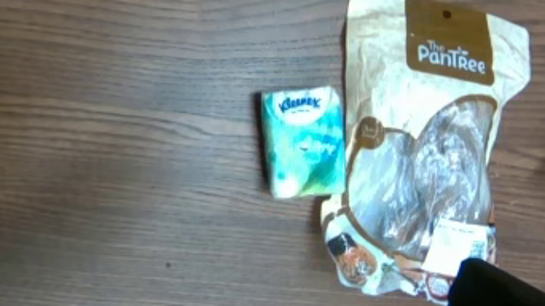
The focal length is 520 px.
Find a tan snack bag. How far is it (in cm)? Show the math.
Pixel: (437, 54)
Edge pixels: (406, 291), (444, 3)
Span in pixels = sqrt((444 - 406)**2 + (291 - 3)**2) = 290 px
True span ~ 22.0 cm
Distance = focal length * true span / span in pixels = 520 * 22.0 / 290 = 39.4 cm
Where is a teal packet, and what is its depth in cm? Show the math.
Pixel: (303, 112)
Edge pixels: (299, 89), (310, 195)
Span in pixels = sqrt((310 - 299)**2 + (195 - 89)**2) = 107 px
True span ~ 7.5 cm
Distance = focal length * true span / span in pixels = 520 * 7.5 / 107 = 36.4 cm
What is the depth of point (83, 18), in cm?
37.2
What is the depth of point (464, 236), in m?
0.37
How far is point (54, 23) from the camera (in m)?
0.37
